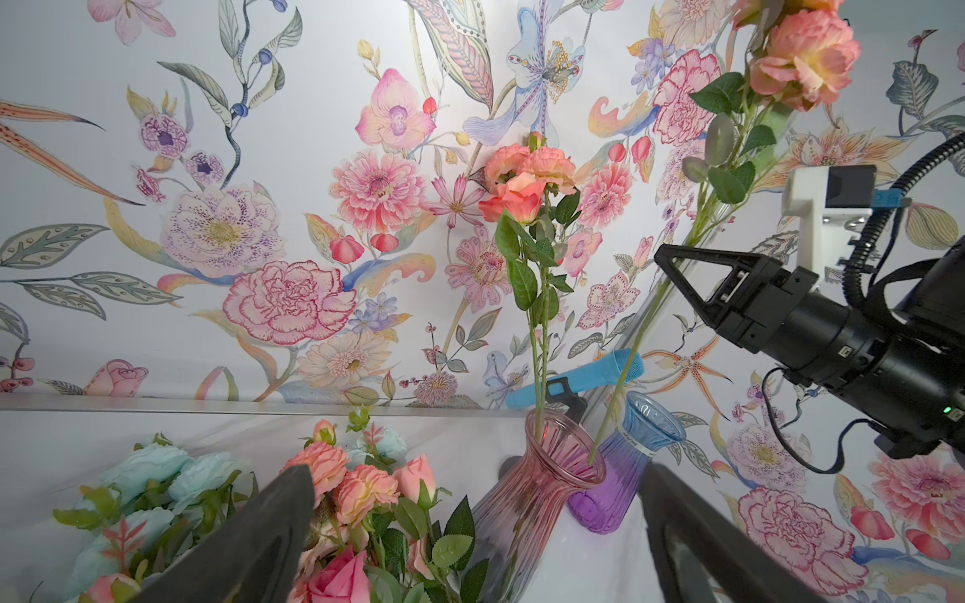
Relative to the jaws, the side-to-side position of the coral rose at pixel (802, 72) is 24.5 centimeters to the right.
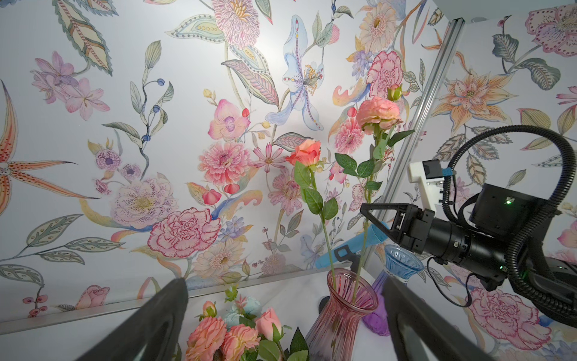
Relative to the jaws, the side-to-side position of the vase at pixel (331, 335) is 8.7 centimeters to the right.
